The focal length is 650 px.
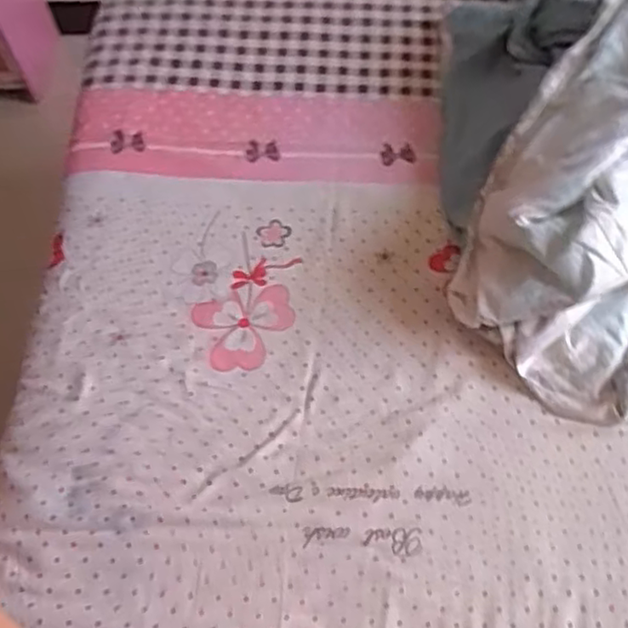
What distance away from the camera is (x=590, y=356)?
28.99 inches

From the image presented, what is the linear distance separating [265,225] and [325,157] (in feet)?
0.476

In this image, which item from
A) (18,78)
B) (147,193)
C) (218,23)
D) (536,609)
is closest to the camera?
(536,609)

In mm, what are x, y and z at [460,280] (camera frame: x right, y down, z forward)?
(176, -34, 784)

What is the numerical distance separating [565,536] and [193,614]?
0.388 meters

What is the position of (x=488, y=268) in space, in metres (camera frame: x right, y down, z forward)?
(0.201, -0.046, 0.758)

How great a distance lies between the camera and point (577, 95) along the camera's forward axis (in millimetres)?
850

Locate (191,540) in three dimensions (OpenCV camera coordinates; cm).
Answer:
(-12.6, 23.6, 65.3)

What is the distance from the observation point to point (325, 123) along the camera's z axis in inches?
39.96

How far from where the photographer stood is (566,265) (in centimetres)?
70.5

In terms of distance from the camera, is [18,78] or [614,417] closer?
[614,417]

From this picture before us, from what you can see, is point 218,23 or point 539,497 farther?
point 218,23

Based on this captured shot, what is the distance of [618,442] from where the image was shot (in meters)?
0.687

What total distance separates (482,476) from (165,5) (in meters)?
0.895

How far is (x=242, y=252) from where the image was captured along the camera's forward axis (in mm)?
890

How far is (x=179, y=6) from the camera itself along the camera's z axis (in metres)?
1.159

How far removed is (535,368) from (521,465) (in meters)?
0.118

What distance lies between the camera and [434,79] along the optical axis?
3.443 feet

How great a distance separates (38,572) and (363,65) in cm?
83.9

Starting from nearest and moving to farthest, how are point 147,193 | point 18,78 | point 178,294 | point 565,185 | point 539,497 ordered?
1. point 539,497
2. point 565,185
3. point 178,294
4. point 147,193
5. point 18,78

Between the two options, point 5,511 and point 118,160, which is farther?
point 118,160

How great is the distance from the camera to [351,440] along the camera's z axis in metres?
0.712

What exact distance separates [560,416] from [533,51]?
0.525 metres
